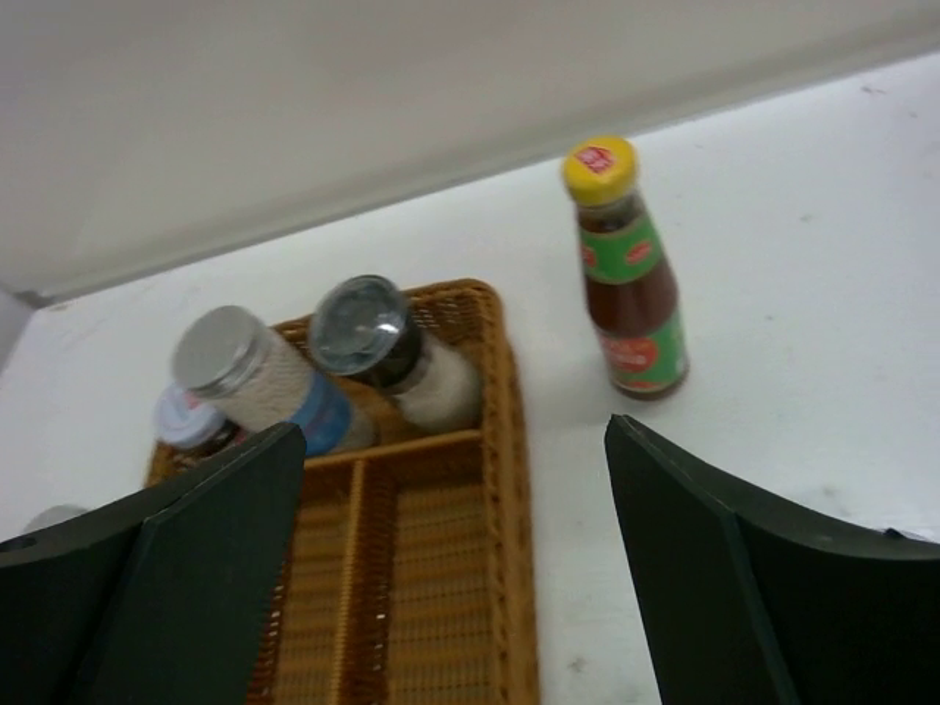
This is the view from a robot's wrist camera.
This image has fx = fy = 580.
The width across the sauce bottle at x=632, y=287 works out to 0.041 m.
